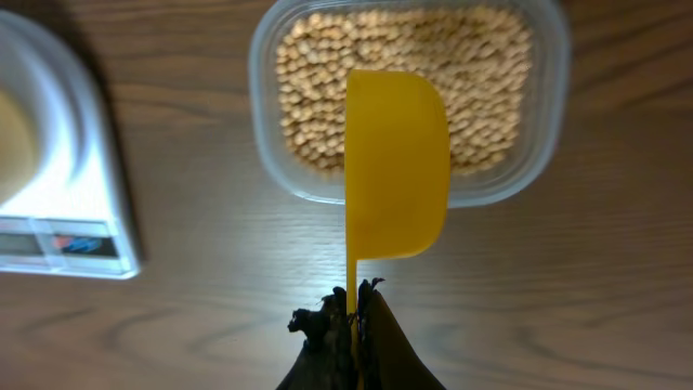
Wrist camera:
**Roughly how far is pixel (x=192, y=232) from pixel (x=167, y=87) in the actual scene? Report lengths in cm.**
12.3

**How far away from the viewer does pixel (x=167, y=87) sit? Report lengths in cm.**
27.1

**how far away is pixel (x=289, y=107) from the camera in this shot
Report lengths in cm.**
20.9

**Which of pixel (x=121, y=349) and pixel (x=39, y=210) is at the front, depth-wise?**
pixel (x=39, y=210)

**Say the depth of pixel (x=103, y=282). Report lengths in cm.**
34.1

**Less than 70 centimeters between the lens and pixel (x=269, y=360)? (Y/N)**
Y

